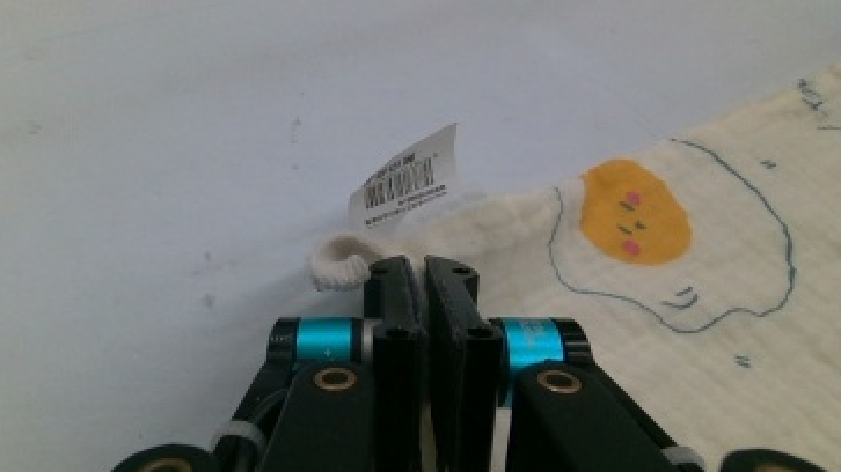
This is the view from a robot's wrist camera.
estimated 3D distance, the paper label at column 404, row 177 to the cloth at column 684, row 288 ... 8.3 cm
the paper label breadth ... 1.2 cm
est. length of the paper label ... 2.8 cm
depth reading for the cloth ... 13.4 cm
